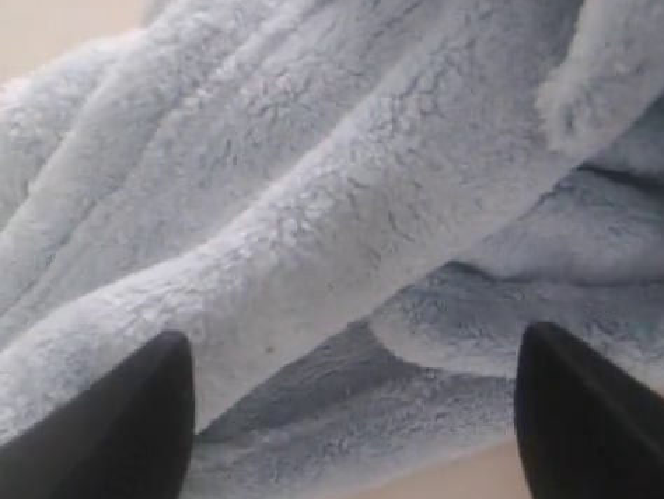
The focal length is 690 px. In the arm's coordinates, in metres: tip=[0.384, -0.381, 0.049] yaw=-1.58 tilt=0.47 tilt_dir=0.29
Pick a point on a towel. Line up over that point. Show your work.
Towel: at (373, 146)
Going straight down, the gripper lands at: (392, 372)
Error right in the picture ≈ 0.001 m
Error up in the picture ≈ 0.047 m
Picture right, in the arm's axes = (cos(yaw), sin(yaw)) = (cos(-1.58), sin(-1.58)) = (-0.009, -1.000)
Picture up, in the arm's axes = (-sin(yaw), cos(yaw)) = (1.000, -0.009)
Move = error right * picture right + error up * picture up = 0.001 * (-0.009, -1.000) + 0.047 * (1.000, -0.009) = (0.047, -0.001) m
New position = tip + move = (0.384, -0.381) + (0.047, -0.001) = (0.431, -0.382) m
Distance to move = sqrt(0.047^2 + (-0.001)^2) = 0.047 m
Lined up to begin with (within 0.02 m)? 0.047 >= 0.02, so no
